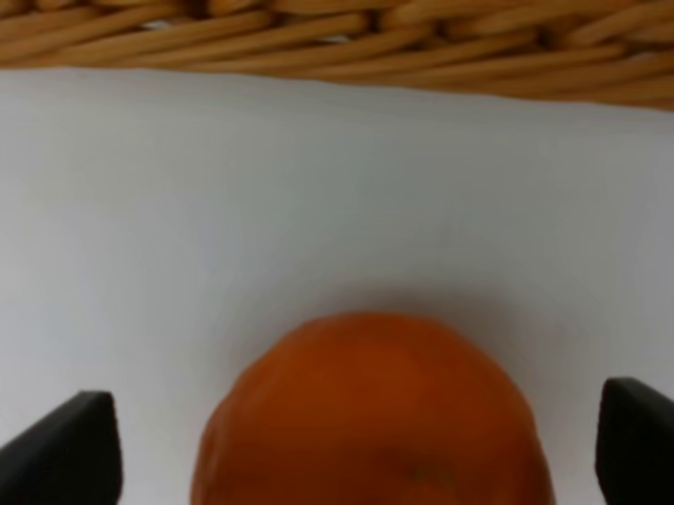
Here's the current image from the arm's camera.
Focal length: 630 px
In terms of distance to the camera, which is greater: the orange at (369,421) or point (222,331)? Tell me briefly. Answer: Of the orange at (369,421) and point (222,331), the one with the larger depth is point (222,331).
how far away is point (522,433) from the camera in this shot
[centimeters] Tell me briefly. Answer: The z-distance from the camera to point (522,433) is 12.3 cm.
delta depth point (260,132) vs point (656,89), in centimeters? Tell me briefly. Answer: With point (656,89) set to zero depth, point (260,132) sits at 2.3 cm.
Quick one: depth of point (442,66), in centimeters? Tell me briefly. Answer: Point (442,66) is at a depth of 15.1 cm.
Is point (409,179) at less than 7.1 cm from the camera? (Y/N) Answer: N
